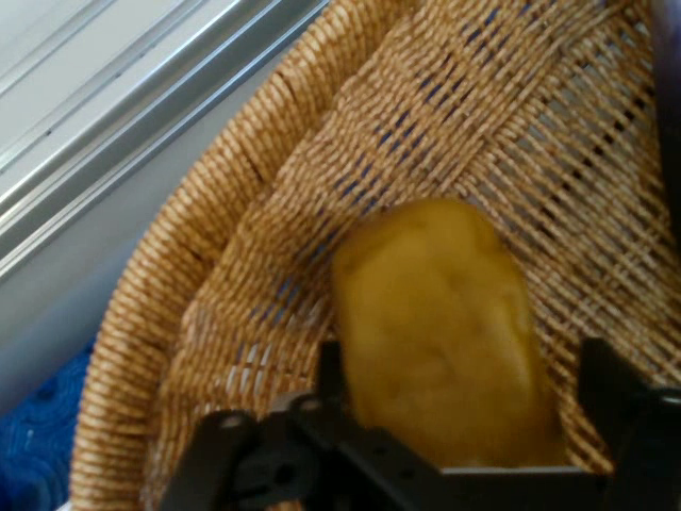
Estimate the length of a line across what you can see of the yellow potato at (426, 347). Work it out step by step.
Physical span ≈ 4.9 cm
Opposite edges: (343, 368), (532, 322)
Apparent span = √((532 - 343)² + (368 - 322)²) = 195 px
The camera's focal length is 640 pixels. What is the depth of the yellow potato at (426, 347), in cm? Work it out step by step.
Distance = focal length × physical span / apparent span = 640 × 4.9 / 195 = 16.1 cm
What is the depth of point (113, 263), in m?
0.351
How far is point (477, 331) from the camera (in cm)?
16.2
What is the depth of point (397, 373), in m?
0.163
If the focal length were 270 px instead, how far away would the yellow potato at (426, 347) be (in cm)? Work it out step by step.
Distance = focal length × physical span / apparent span = 270 × 4.9 / 195 = 6.8 cm
